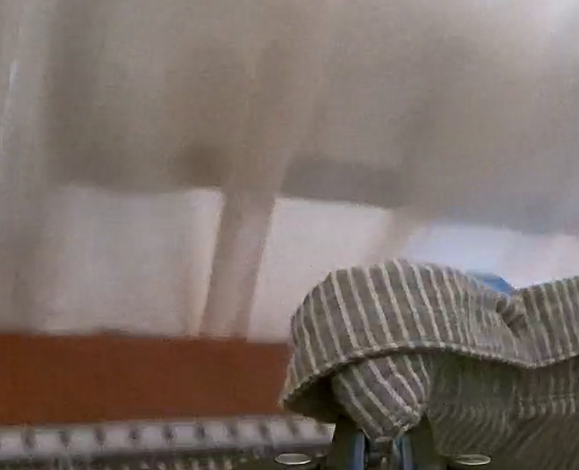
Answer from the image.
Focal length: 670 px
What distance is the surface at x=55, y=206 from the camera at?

Relative to the camera, the surface at x=55, y=206 sits at a depth of 0.394 m.

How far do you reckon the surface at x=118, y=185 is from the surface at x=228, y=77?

The segment joining the surface at x=118, y=185 and the surface at x=228, y=77 has a length of 0.094 m.

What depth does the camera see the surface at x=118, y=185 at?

The range from the camera to the surface at x=118, y=185 is 0.404 m.

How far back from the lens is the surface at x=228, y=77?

The surface at x=228, y=77 has a depth from the camera of 0.388 m.

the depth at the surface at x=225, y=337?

From the lens, the surface at x=225, y=337 is about 0.501 m away.

